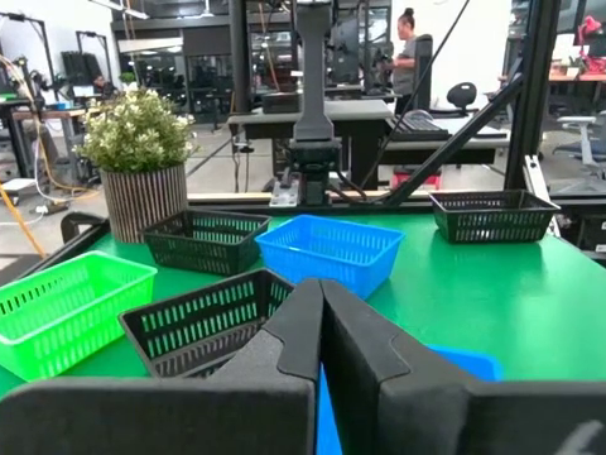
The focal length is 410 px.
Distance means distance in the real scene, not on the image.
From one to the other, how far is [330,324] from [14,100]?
4.121 m

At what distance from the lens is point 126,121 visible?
0.591m

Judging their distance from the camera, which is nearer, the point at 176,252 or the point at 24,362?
the point at 24,362

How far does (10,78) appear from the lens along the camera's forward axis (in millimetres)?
3322

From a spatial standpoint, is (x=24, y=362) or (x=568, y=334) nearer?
(x=24, y=362)

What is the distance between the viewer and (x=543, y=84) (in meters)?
0.737

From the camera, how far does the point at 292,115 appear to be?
46.07 inches

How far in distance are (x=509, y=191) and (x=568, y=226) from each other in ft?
0.728

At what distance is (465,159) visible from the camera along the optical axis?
1.180 m

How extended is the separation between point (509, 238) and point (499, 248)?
3.5 cm

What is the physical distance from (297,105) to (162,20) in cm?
364.2

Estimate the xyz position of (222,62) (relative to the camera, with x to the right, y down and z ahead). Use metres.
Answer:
(-0.845, -1.724, 4.240)

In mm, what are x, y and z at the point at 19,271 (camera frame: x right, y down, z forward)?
(-1657, 254, 2277)

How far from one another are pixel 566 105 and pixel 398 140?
3377mm

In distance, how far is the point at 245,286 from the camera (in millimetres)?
396

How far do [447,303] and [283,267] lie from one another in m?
0.186

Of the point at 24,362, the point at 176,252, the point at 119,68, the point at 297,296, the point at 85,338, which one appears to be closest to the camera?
the point at 297,296

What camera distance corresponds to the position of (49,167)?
347.0 centimetres

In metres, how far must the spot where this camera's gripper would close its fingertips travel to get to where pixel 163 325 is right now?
0.280

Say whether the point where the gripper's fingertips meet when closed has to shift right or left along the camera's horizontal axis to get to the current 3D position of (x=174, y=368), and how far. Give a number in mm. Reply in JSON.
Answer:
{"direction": "left", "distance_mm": 114}

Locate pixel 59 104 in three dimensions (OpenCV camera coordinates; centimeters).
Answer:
(-215.5, -109.1, 348.6)

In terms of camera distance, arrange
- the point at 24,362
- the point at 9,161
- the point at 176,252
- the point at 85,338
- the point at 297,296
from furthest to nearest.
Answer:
the point at 9,161, the point at 176,252, the point at 85,338, the point at 24,362, the point at 297,296

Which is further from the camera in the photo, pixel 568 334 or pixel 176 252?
pixel 176 252

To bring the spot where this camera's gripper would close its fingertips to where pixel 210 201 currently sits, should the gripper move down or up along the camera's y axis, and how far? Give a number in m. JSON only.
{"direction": "up", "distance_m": 0.072}

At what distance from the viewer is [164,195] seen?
63.4 cm

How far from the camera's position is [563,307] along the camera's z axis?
1.468ft

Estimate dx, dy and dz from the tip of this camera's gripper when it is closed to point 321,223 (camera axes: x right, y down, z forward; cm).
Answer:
(2.0, -2.6, 44.9)
